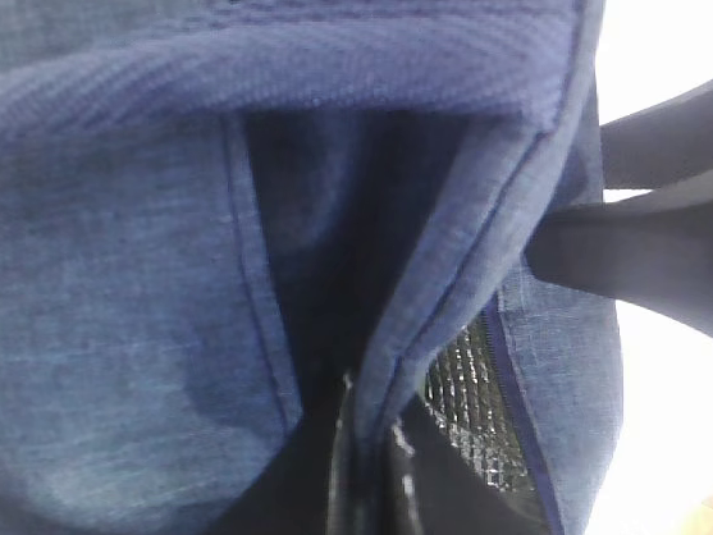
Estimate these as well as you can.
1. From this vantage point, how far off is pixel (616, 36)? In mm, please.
313 millimeters.
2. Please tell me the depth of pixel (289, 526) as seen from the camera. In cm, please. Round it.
7 centimeters.
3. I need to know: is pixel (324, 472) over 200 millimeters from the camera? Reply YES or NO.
NO.
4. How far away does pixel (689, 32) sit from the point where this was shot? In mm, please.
328 millimeters.
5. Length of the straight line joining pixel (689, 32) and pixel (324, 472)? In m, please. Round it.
0.34 meters.
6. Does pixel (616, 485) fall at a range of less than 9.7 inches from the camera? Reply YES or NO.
NO.
